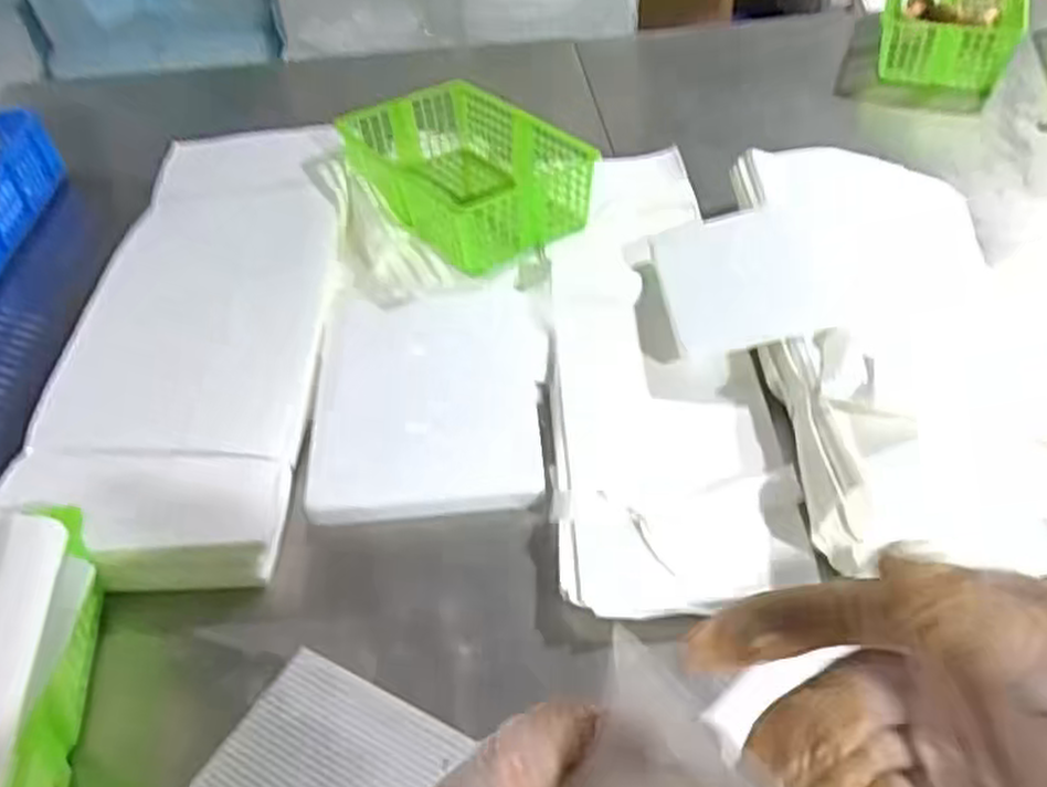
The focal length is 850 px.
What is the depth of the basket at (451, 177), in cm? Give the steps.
Opposite edges: (345, 113), (575, 231)
True span: about 35.3 cm
Span in pixels = sqrt((575 - 345)^2 + (231 - 113)^2) = 259 px
Depth = focal length * true span / span in pixels = 850 * 35.3 / 259 = 115.8 cm
